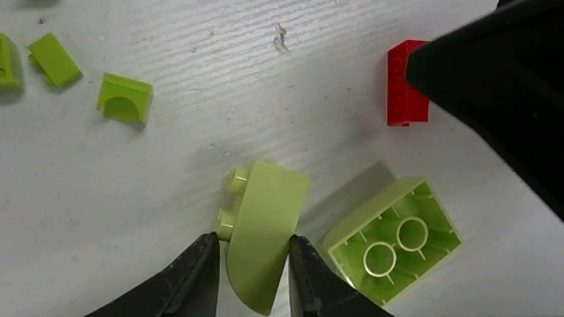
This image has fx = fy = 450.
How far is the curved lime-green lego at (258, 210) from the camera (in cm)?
14.3
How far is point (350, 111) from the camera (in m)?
0.183
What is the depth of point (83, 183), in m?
0.160
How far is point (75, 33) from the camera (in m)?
0.158
